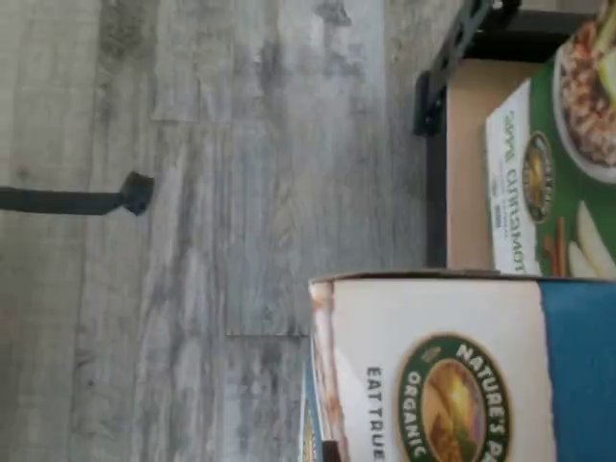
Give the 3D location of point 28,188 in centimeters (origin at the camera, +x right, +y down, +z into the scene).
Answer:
(-23.5, -4.4, 47.8)

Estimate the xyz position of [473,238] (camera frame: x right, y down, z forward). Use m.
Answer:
(0.108, -0.002, 0.399)

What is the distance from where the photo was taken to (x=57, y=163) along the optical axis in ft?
1.582

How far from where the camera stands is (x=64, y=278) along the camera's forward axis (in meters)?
0.466

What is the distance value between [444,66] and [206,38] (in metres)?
0.213

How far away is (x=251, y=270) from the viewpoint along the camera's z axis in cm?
47.0

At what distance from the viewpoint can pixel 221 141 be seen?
1.600 feet

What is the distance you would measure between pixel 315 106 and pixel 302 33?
0.067 metres

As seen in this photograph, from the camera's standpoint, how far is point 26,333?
0.459m

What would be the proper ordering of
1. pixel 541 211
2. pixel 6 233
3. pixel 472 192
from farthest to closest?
pixel 6 233
pixel 472 192
pixel 541 211

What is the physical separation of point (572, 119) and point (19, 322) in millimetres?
417

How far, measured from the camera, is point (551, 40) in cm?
38.1

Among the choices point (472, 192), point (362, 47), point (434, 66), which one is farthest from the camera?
point (362, 47)

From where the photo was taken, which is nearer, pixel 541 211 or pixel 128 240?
pixel 541 211

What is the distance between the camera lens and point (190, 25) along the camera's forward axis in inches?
19.86

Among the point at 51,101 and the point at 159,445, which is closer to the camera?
the point at 159,445

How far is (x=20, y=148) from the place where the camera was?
0.484 meters

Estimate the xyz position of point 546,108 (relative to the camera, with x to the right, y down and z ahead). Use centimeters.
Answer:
(12.2, -7.0, 30.9)

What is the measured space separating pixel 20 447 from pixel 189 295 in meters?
0.169

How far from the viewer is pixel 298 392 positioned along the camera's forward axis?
45.5cm

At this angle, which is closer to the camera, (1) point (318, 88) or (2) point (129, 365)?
(2) point (129, 365)

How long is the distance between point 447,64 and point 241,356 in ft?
0.871

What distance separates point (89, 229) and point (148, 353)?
0.112 meters
